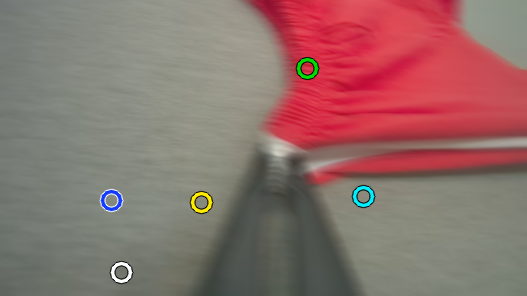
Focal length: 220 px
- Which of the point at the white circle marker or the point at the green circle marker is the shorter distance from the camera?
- the point at the white circle marker
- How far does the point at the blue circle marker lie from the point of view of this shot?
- about 83 mm
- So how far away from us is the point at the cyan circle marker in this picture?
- about 103 mm
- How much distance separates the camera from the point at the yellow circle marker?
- about 89 mm
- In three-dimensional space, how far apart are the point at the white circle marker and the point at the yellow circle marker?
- about 34 mm
